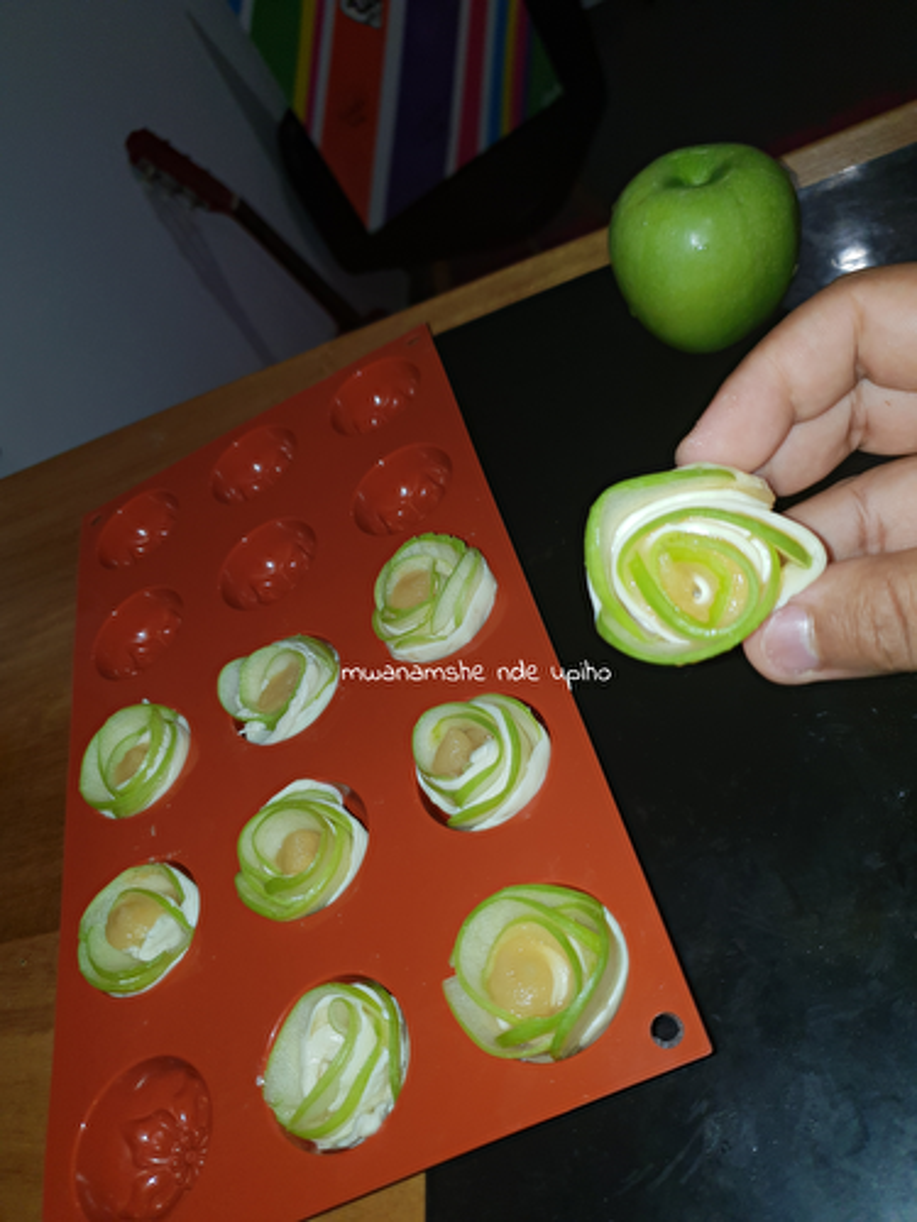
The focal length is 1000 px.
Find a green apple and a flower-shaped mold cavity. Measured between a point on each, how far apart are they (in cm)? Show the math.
Green apple: at (705, 243), depth ≈ 30.1 cm
Flower-shaped mold cavity: at (402, 490), depth ≈ 37.8 cm
Difference across the image ≈ 11.6 cm
Depth difference = 37.8 - 30.1 = 7.7 cm
Distance = √(difference across the image² + depth difference²) = √(11.6² + 7.7²) = 13.9 cm
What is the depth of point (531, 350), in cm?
37.7
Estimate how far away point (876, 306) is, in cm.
25.7
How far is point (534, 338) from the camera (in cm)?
38.0
